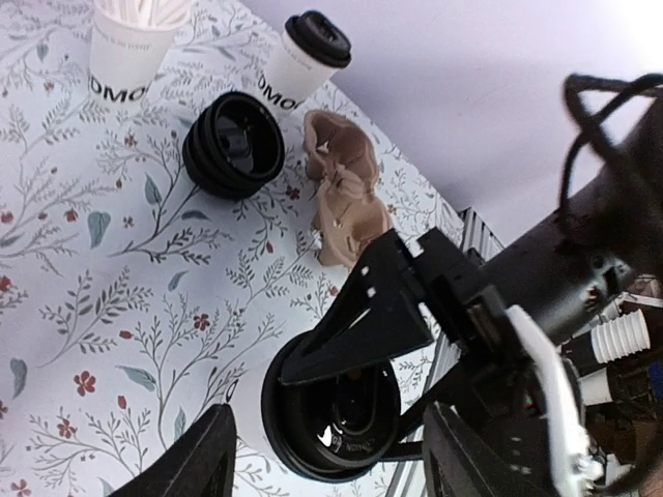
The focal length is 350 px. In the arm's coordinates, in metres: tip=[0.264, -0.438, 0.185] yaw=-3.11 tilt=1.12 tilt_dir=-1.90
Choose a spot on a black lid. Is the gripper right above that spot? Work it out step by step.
Black lid: pixel (314, 33)
Where the gripper would land: (182, 423)
Offset right in the image ≈ 0.021 m
Offset up in the image ≈ 0.365 m
Image right, in the arm's axes = (cos(yaw), sin(yaw)) = (cos(-3.11), sin(-3.11)) = (-1.000, -0.032)
Image up, in the arm's axes = (-sin(yaw), cos(yaw)) = (0.032, -1.000)
Move = offset right × image right + offset up × image up = 0.021 × (-1.000, -0.032) + 0.365 × (0.032, -1.000) = (-0.009, -0.366) m
Goal = tip + move = (0.264, -0.438) + (-0.009, -0.366) = (0.255, -0.804) m
Length of the move = √((-0.009)² + (-0.366)²) = 0.366 m
Lined up (within 0.02 m)? 0.366 ≥ 0.02, so no
